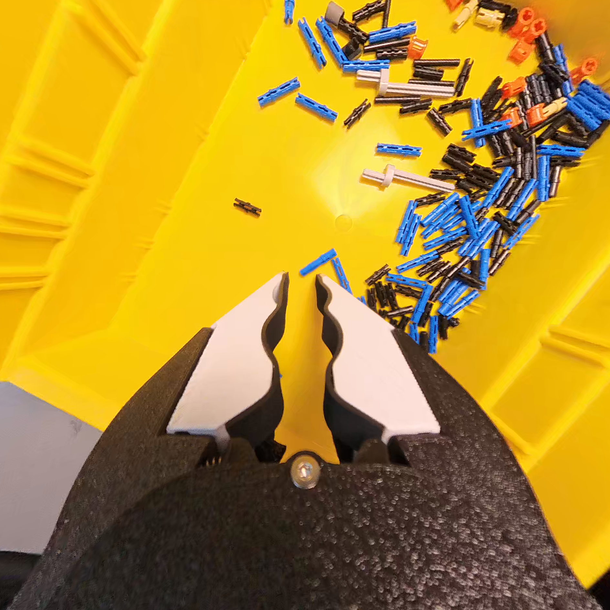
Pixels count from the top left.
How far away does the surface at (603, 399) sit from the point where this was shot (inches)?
3.4
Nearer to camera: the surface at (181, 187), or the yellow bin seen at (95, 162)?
yellow bin seen at (95, 162)
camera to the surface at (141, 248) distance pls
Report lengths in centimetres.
15.1
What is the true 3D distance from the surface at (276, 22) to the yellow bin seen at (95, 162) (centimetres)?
11.7
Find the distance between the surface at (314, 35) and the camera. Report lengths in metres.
0.135
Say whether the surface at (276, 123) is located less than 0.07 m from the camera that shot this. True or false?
False.
